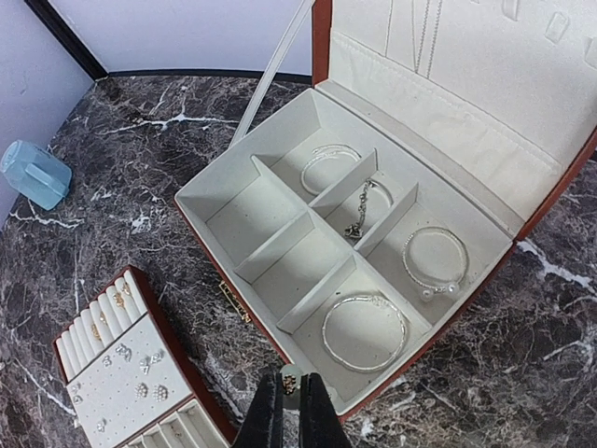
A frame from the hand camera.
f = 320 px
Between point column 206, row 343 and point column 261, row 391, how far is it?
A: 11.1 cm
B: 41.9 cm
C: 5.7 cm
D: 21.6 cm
D
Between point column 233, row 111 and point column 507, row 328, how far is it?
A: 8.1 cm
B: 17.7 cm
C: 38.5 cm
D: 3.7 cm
C
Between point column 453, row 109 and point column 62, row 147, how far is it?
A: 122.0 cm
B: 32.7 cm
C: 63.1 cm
C
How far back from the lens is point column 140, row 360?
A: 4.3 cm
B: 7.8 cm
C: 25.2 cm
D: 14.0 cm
C
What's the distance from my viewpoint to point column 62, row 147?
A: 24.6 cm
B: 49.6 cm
B
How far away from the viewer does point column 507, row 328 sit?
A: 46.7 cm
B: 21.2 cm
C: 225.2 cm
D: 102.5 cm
B
